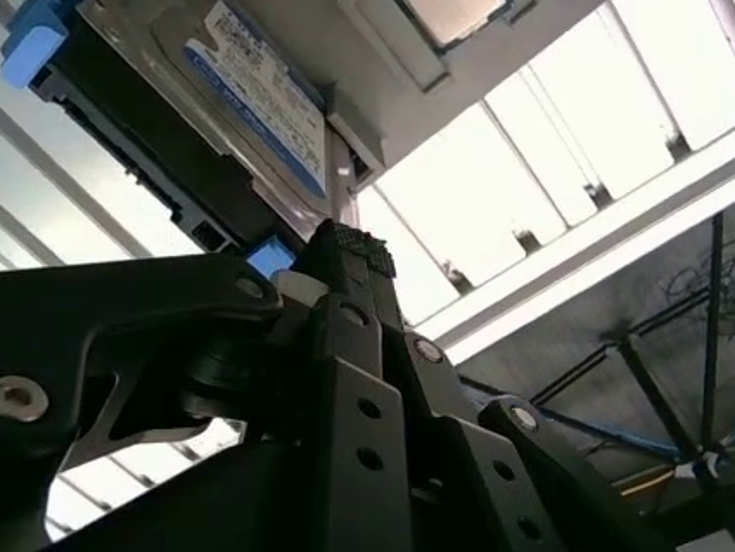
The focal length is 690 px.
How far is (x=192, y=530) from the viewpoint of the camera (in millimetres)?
68

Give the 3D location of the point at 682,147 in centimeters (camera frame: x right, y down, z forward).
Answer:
(14.8, -6.0, 34.1)

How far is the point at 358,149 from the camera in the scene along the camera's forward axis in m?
0.282

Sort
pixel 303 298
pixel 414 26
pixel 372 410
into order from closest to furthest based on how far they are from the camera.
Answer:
pixel 372 410, pixel 303 298, pixel 414 26

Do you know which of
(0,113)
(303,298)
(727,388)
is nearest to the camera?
(303,298)

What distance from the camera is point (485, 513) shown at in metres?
0.084

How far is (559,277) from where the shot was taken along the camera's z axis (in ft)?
1.220

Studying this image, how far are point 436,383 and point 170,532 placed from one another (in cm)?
6.0

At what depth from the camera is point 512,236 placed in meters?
0.359

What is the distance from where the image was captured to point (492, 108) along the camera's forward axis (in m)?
0.323

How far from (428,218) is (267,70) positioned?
0.426ft

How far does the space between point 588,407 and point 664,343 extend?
20.5 centimetres

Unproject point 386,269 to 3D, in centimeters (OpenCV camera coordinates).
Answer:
(0.4, -0.1, 15.1)

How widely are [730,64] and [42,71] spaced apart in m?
0.292

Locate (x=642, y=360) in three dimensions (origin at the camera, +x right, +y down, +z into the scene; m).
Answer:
(0.555, 0.174, 1.443)

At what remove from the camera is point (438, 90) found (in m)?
0.298

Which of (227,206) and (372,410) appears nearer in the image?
(372,410)

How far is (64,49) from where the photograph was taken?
14.9 cm

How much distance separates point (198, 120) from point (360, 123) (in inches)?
5.80

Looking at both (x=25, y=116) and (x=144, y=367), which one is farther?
(x=25, y=116)

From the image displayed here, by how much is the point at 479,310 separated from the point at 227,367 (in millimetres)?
285

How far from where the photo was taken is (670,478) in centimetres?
157.8

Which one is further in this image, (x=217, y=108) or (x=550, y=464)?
(x=217, y=108)
